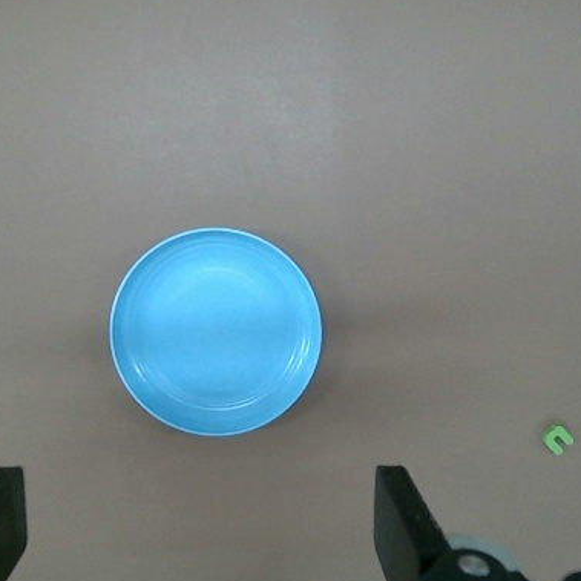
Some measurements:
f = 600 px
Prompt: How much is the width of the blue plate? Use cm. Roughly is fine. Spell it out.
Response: twenty centimetres

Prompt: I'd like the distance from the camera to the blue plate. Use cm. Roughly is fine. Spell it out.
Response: fifty-seven centimetres

